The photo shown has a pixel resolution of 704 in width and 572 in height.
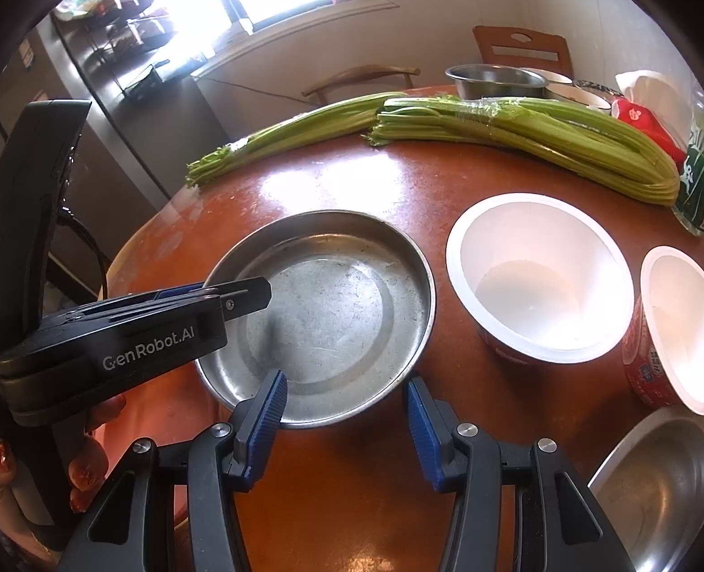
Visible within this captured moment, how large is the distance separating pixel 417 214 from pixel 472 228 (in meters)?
0.098

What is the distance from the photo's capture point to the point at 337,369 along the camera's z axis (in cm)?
13.5

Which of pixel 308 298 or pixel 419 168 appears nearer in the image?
pixel 308 298

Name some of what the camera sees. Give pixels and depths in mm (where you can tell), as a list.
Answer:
- steel bowl (658, 487)
- larger bowl (539, 277): 164 mm
- plate (324, 320): 153 mm
- smaller bowl (681, 329)

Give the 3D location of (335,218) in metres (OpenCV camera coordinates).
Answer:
(-0.010, -0.043, 0.175)

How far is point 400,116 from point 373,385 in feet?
1.043

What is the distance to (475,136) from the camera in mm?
268

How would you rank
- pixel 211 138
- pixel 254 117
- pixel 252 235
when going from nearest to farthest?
pixel 252 235 → pixel 211 138 → pixel 254 117

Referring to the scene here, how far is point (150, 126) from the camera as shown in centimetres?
63.4

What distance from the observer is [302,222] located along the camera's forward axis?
0.179 meters

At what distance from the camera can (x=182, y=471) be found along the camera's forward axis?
5.6 cm

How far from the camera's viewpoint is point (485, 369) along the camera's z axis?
14.3cm

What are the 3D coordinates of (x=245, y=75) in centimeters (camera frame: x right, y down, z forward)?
(-45.2, -93.1, 89.2)

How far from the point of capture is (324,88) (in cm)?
96.5

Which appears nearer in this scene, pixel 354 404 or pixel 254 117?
pixel 354 404

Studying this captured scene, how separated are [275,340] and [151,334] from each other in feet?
0.295

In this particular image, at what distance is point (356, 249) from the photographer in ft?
0.568

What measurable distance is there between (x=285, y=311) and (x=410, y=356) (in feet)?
0.254
